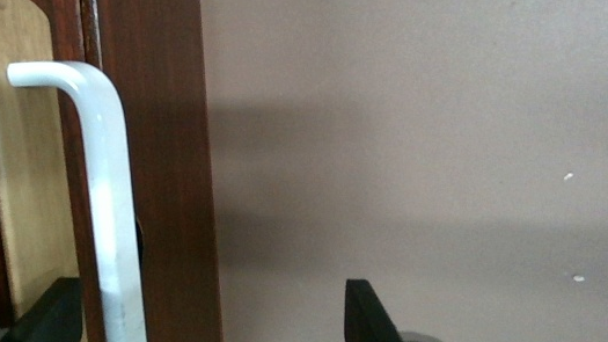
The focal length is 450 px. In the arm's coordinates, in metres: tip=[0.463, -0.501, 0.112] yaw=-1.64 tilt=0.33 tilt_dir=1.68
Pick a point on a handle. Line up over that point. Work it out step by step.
Handle: pixel (117, 244)
Spot straight below the gripper: (288, 204)
Offset right in the image ≈ -0.015 m
Offset up in the image ≈ 0.034 m (as if seen from straight overhead; perspective puts the point's pixel below the landing spot)
Image right, in the arm's axes = (cos(yaw), sin(yaw)) = (cos(-1.64), sin(-1.64)) = (-0.069, -0.998)
Image up, in the arm's axes = (-sin(yaw), cos(yaw)) = (0.998, -0.069)
Move = offset right × image right + offset up × image up = -0.015 × (-0.069, -0.998) + 0.034 × (0.998, -0.069) = (0.035, 0.013) m
New position = tip + move = (0.463, -0.501) + (0.035, 0.013) = (0.498, -0.488) m
Length of the move = √(0.035² + 0.013²) = 0.037 m
Lined up before moving (within 0.02 m)? 0.037 ≥ 0.02, so no
